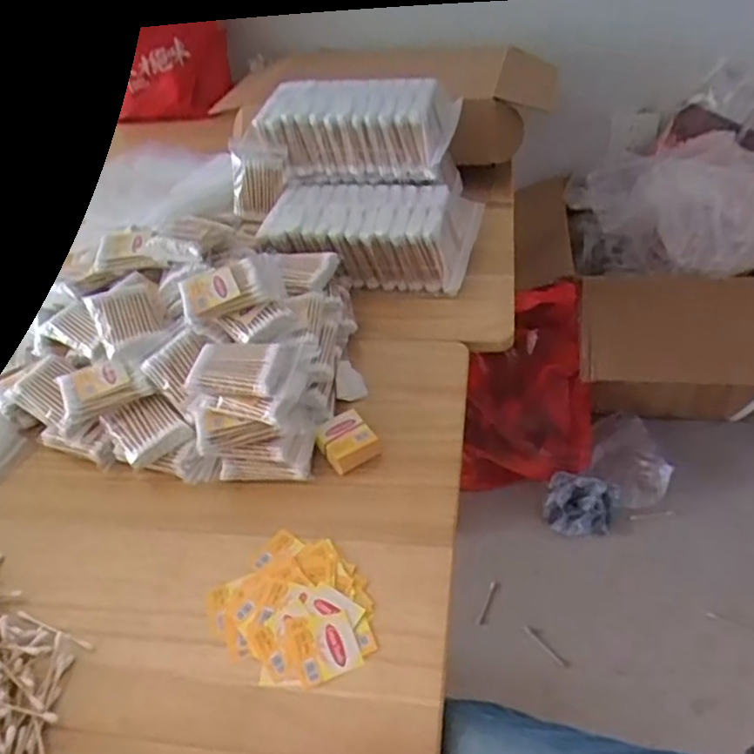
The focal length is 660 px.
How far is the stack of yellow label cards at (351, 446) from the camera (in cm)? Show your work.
Edges: (331, 418), (363, 464)
Real size ≈ 4.8 cm
Size in the image = sqrt((363 - 331)^2 + (464 - 418)^2) = 56 px
Distance = focal length * real size / size in the image = 660 * 4.8 / 56 = 56.6 cm
